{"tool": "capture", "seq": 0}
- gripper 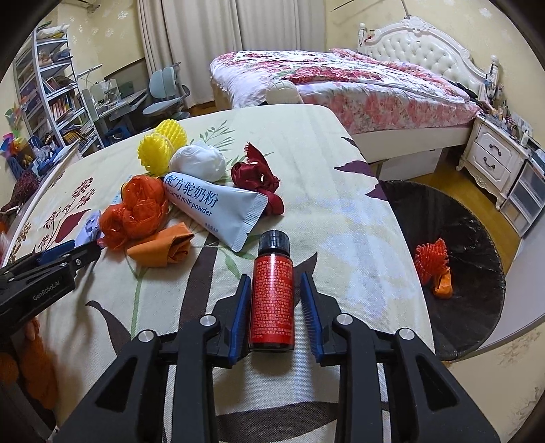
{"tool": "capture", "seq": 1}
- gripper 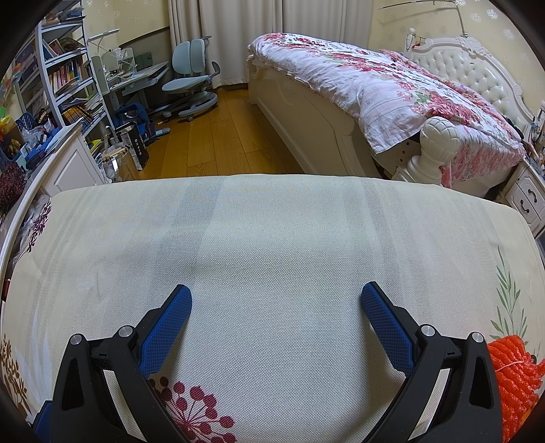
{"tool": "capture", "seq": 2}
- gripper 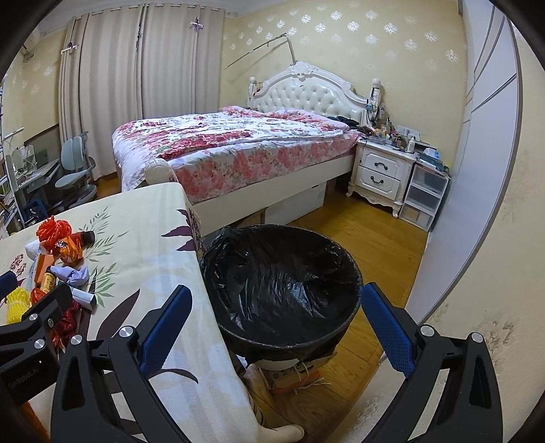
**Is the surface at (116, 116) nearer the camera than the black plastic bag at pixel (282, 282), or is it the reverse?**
The black plastic bag at pixel (282, 282).

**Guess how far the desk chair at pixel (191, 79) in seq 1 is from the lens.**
58.4 inches.

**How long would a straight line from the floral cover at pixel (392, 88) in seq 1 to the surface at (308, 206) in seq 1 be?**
18.2 inches.

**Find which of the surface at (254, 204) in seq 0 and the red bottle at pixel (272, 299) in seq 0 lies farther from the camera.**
The surface at (254, 204) in seq 0.

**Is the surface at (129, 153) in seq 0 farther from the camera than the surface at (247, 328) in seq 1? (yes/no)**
Yes.

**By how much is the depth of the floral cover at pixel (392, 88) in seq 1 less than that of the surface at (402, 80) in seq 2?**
40.0 inches.

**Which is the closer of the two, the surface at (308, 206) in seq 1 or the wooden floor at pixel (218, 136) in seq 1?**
The surface at (308, 206) in seq 1.

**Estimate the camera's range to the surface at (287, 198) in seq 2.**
52.4 inches.

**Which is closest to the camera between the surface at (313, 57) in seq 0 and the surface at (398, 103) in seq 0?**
The surface at (398, 103) in seq 0.

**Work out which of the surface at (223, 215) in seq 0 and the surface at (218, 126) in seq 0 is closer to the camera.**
The surface at (223, 215) in seq 0.

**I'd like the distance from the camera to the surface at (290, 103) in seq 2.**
88.6 inches.

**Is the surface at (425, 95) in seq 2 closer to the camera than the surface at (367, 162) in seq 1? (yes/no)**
No.

